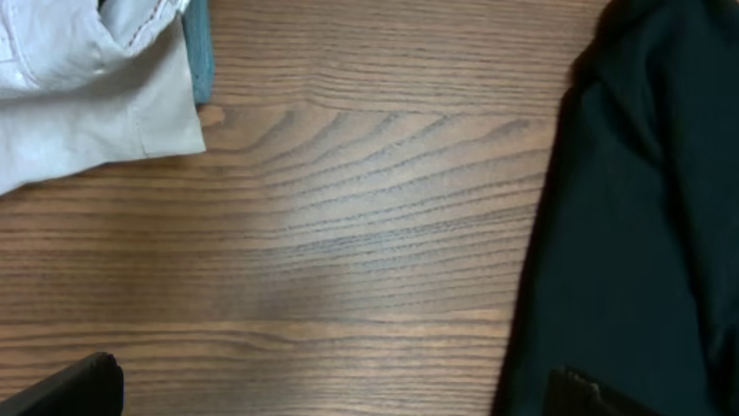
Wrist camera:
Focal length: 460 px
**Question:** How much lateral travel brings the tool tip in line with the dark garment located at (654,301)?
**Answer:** right: 20.2 centimetres

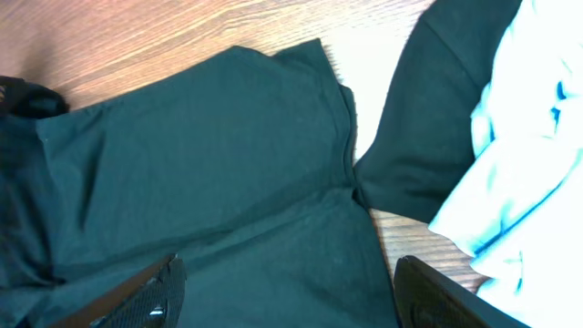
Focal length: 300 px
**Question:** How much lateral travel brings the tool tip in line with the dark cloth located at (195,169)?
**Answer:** left: 10.7 centimetres

